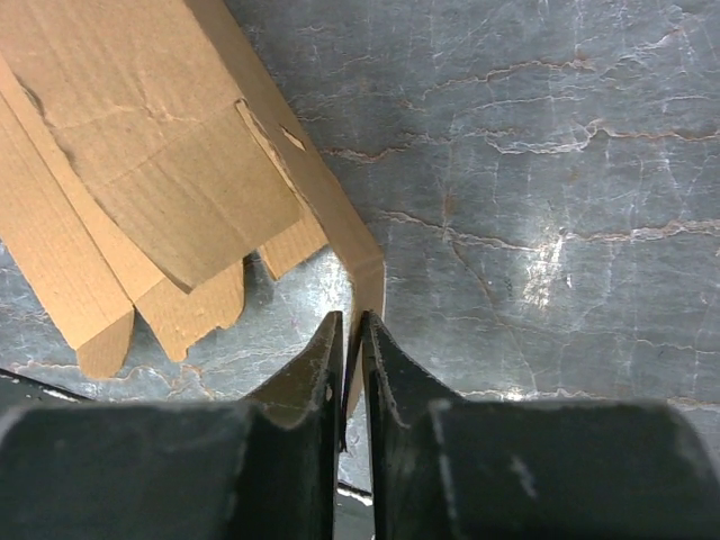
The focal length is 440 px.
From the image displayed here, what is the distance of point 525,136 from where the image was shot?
0.177 meters

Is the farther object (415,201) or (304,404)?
(415,201)

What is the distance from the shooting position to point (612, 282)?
17.6 cm

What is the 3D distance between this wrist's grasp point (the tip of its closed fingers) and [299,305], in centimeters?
7.5

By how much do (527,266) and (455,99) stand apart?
0.249 feet

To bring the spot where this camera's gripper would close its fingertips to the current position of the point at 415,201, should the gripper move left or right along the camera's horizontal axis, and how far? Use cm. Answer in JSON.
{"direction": "right", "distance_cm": 2.8}

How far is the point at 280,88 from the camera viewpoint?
0.670ft

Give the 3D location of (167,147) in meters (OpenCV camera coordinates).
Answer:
(-0.051, -0.033, 0.116)

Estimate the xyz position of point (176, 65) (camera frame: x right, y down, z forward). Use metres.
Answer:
(-0.048, -0.055, 0.116)

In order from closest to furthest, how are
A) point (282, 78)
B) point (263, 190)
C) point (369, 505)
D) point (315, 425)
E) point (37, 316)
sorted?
point (315, 425) → point (263, 190) → point (282, 78) → point (369, 505) → point (37, 316)

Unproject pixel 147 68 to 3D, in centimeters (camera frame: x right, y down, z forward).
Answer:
(-5.6, -5.4, 11.7)

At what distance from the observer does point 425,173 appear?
191 millimetres

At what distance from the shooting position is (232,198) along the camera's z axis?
0.125m

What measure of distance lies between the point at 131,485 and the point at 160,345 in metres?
0.242

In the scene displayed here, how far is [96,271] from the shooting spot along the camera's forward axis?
0.814 ft

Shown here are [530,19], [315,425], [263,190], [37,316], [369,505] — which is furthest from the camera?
[37,316]

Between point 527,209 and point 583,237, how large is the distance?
2.5cm

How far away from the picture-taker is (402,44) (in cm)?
18.6

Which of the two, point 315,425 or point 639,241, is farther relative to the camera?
point 639,241

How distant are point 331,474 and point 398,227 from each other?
120 millimetres

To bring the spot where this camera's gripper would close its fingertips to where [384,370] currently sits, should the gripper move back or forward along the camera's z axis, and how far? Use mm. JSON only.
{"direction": "back", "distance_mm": 54}

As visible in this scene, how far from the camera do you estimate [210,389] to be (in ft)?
0.802

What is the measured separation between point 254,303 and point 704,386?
0.200 m

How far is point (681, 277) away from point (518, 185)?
0.235ft

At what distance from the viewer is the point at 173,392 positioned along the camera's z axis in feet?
0.829

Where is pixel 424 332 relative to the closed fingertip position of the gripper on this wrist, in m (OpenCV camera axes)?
(0.033, 0.010, 0.054)

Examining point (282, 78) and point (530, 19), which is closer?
point (530, 19)
